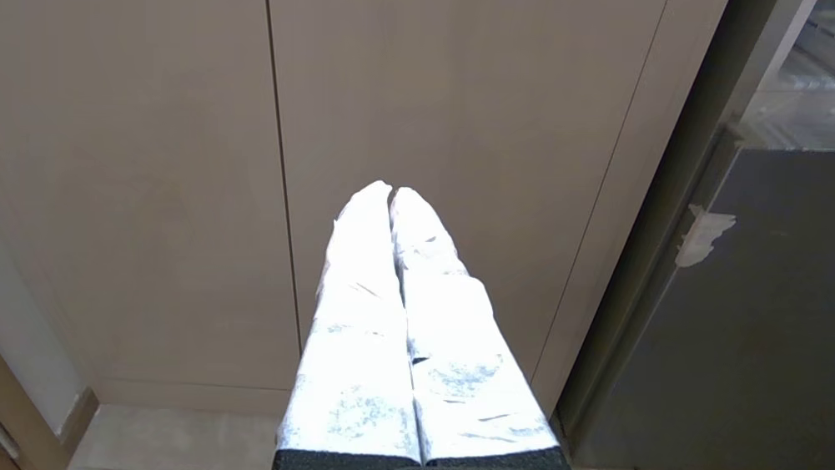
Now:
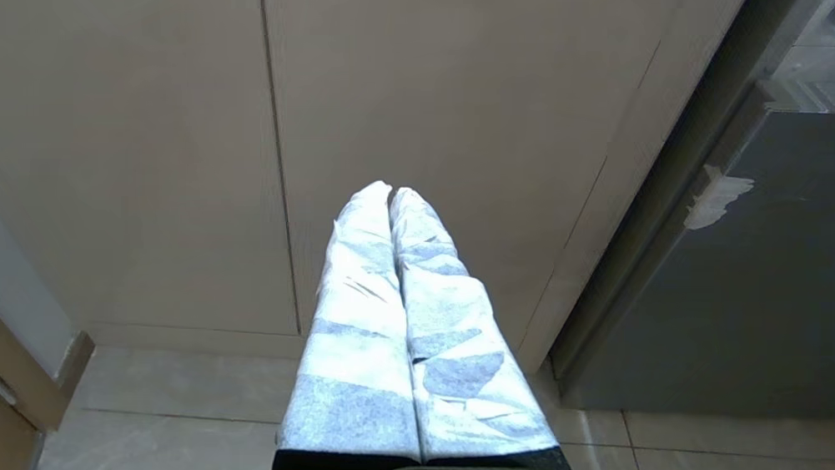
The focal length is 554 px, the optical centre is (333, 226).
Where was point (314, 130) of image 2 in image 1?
[319, 178]
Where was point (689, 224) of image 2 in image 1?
[680, 261]
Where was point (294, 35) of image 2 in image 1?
[300, 89]
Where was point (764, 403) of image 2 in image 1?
[782, 459]
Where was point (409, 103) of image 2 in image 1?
[407, 150]
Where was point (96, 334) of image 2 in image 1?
[101, 391]
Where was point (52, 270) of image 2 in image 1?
[63, 323]
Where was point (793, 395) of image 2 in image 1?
[811, 449]
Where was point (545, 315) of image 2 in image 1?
[549, 365]
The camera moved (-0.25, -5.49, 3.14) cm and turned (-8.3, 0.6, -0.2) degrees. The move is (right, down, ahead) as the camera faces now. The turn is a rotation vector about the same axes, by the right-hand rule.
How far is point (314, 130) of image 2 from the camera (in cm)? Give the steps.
In image 1: (319, 178)
Lens distortion: small
Corrected for the turn = (319, 178) rotated by (8.3, -0.6, 0.2) degrees = (313, 95)
Shift in y = 95 - 130 = -35 px
Pixels from centre = 95 - 226 = -131 px
Depth = (focal length * move down - pixels from centre * move ahead) / shift = (554 * (-5.49) - (-131) * 3.14) / (-35) = (-3041.46 - (-411.34)) / (-35) = -2630.12 / (-35) = 75.1 cm
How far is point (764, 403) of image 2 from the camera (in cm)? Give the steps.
In image 1: (782, 459)
Lens distortion: too large to triangulate
Estimated depth: about 106.5 cm
